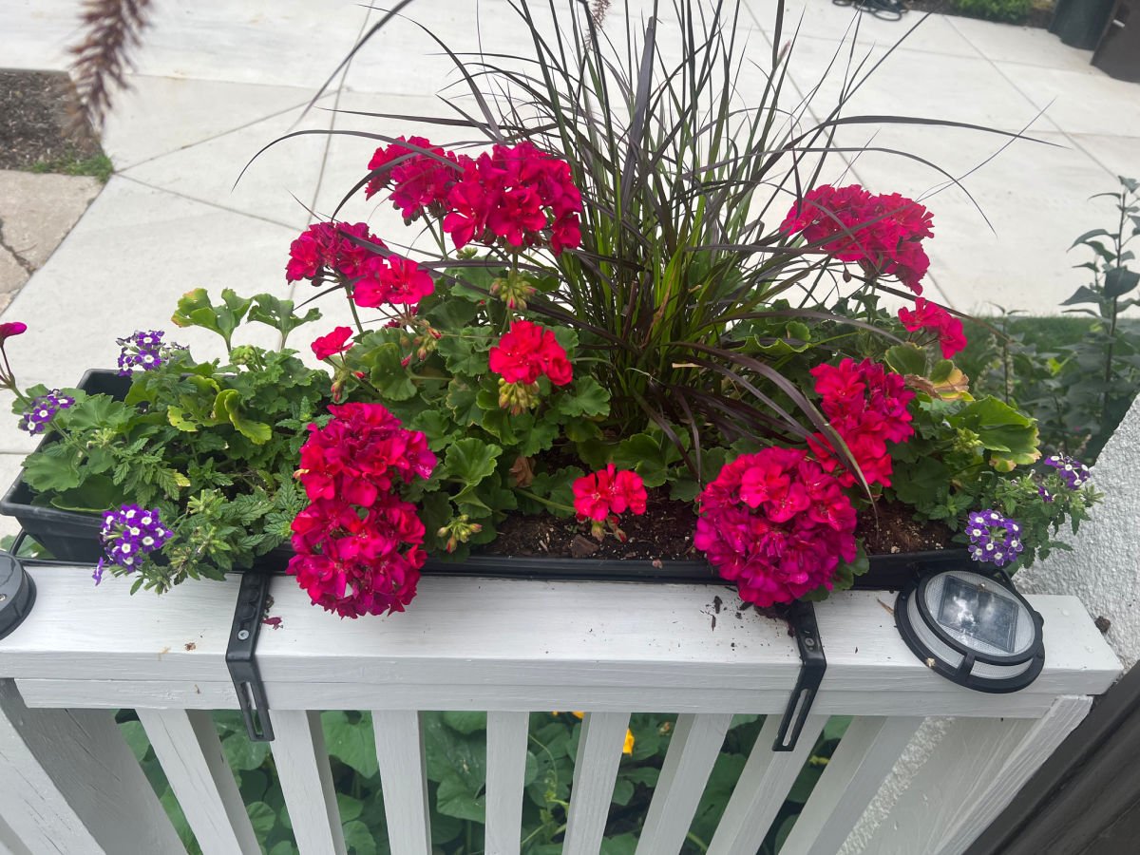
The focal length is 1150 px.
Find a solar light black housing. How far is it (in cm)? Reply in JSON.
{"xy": [973, 629], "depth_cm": 86.2}
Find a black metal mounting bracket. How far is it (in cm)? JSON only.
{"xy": [246, 655], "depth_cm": 82.0}
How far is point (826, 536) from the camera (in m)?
0.802
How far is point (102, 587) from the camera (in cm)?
85.3
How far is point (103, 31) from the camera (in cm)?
38.9
